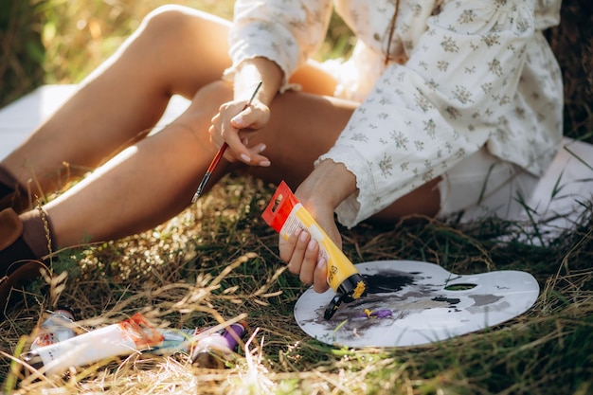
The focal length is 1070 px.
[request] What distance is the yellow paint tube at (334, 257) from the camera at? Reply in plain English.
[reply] Roughly 1.37 m from the viewpoint.
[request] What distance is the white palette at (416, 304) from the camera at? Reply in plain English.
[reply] Roughly 1.45 m from the viewpoint.
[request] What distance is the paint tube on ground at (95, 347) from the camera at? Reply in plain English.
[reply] Roughly 1.39 m from the viewpoint.
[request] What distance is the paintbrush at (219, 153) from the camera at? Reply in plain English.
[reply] Roughly 1.47 m from the viewpoint.
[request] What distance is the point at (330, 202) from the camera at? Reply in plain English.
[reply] Roughly 1.42 m from the viewpoint.
